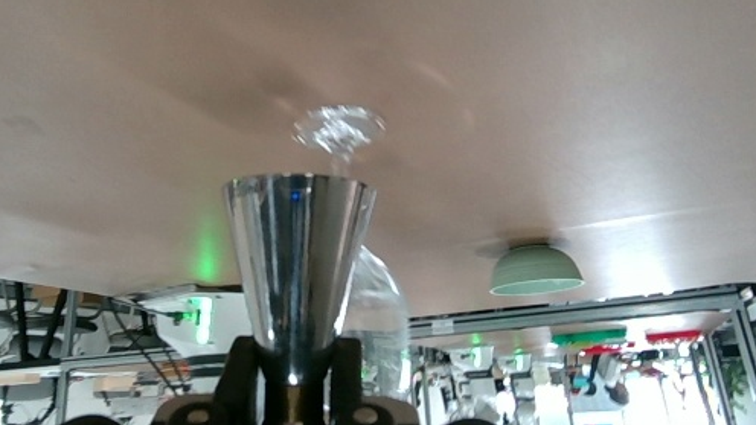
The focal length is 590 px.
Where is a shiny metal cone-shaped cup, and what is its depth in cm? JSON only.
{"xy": [299, 226], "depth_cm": 13.9}
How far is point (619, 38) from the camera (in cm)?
35.0
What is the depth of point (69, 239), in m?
0.705
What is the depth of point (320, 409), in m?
0.143
